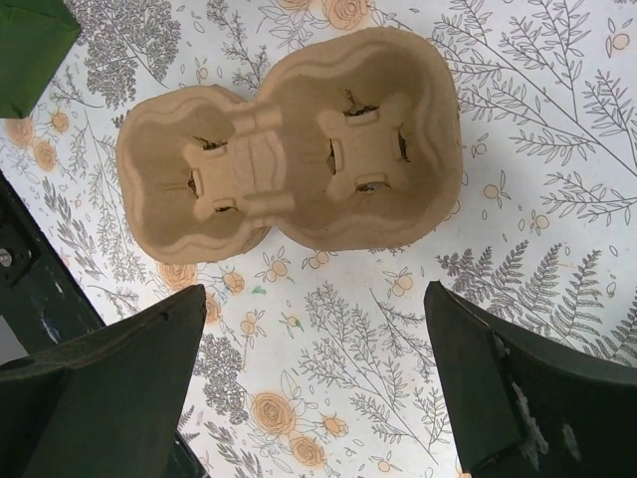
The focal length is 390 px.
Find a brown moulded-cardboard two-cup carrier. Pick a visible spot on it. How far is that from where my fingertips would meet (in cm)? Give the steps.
Where the fingertips would meet: at (315, 293), depth ≈ 14.9 cm
Brown moulded-cardboard two-cup carrier: at (341, 156), depth ≈ 23.9 cm
Ahead = object depth - fingertip depth = 23.9 - 14.9 = 9.0 cm
Right of the fingertips ≈ 1.5 cm
Down from the fingertips ≈ -7.2 cm
Total distance = √(ahead² + right² + down²) = √(9.0² + 1.5² + (-7.2)²) = 11.6 cm
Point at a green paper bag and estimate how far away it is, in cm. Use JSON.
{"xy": [38, 29], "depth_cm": 29.8}
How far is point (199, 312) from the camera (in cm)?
14.2
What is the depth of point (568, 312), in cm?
23.4
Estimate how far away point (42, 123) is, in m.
0.360
